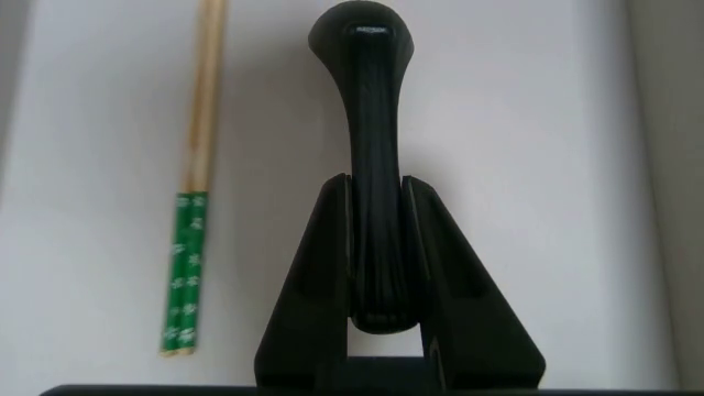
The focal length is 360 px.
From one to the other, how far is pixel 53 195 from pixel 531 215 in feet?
0.77

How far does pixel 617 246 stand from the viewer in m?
0.17

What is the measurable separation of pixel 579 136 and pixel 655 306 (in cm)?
8.8

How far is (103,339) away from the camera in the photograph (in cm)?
16.6

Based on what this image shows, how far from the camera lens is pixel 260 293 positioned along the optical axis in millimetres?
168

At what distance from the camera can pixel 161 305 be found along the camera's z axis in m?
0.17

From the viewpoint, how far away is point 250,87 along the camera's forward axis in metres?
0.18

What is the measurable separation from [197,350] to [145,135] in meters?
0.11

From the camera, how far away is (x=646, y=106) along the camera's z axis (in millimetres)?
178

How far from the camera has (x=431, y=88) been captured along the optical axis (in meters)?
0.19

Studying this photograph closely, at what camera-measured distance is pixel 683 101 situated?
15.8 cm

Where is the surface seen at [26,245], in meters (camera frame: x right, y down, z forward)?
(-0.154, 0.023, 0.169)

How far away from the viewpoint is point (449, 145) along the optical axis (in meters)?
0.18

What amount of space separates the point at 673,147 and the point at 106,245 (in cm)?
27.0

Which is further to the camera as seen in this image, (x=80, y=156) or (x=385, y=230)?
(x=80, y=156)

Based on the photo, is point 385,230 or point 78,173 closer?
point 385,230

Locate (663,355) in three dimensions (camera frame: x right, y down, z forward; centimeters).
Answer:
(14.4, 7.3, 16.4)

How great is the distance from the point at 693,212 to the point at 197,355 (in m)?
0.23

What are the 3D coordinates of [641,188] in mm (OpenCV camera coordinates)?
(146, -5, 178)
